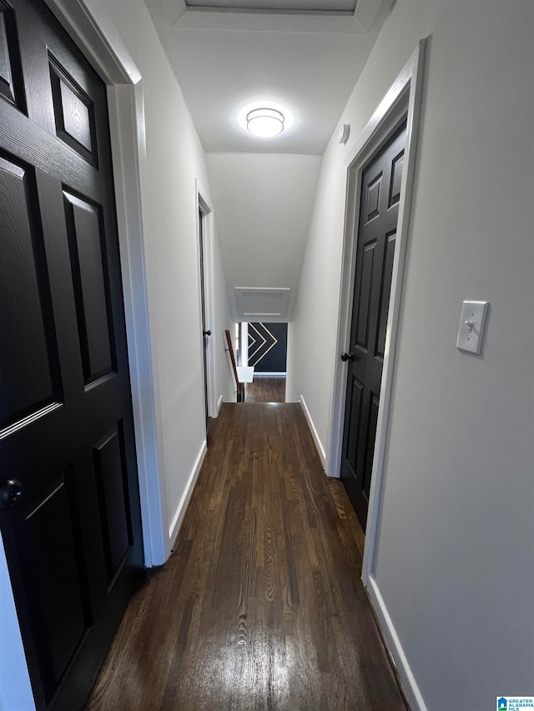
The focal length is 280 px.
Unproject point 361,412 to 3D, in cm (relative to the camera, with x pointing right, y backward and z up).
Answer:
(55, -163, -33)

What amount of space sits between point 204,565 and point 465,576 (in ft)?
3.82

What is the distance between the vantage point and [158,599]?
1.24 m

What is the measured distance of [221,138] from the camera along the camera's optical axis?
7.32 feet

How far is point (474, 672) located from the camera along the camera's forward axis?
26.8 inches

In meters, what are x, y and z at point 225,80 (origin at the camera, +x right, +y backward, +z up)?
(-0.23, -1.57, 1.53)

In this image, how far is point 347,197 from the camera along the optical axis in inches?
67.7

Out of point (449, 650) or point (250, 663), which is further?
point (250, 663)

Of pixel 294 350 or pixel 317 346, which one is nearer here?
pixel 317 346

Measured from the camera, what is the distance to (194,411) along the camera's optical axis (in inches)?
81.0

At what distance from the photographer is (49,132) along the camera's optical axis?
0.74 metres

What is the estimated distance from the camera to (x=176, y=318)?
1.61 metres

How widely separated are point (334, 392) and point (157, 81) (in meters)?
1.89

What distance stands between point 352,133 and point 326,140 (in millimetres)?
699

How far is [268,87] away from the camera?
163 centimetres

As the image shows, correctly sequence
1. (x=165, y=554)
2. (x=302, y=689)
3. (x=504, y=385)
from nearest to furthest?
1. (x=504, y=385)
2. (x=302, y=689)
3. (x=165, y=554)

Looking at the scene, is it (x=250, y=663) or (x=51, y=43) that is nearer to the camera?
(x=51, y=43)

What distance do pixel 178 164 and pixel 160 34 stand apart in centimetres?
50

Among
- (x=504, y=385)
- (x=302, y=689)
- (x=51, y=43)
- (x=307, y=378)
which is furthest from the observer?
(x=307, y=378)

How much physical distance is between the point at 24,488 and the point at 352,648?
4.18 feet

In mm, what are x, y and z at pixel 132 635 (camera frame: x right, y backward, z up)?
(-528, -1110, -1099)

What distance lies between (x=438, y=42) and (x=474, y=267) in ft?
2.37

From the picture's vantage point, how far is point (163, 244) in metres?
1.37
